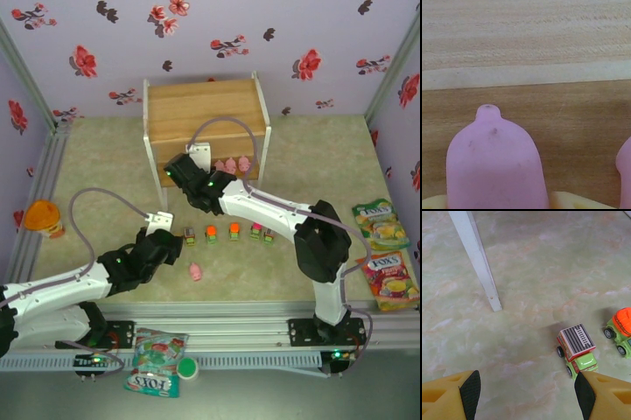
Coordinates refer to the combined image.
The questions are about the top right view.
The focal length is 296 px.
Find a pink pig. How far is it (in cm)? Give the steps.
Pixel: (495, 175)
Edge pixels: (447, 185), (547, 194)
Size in pixels = √((547 − 447)² + (194 − 185)²) = 100 px
Physical size ≈ 2.7 cm
Distance = focal length × physical size ÷ size in pixels = 296 × 2.7 ÷ 100 = 8.0 cm
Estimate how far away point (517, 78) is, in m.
0.123
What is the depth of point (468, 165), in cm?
7.8
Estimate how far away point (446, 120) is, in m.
0.115
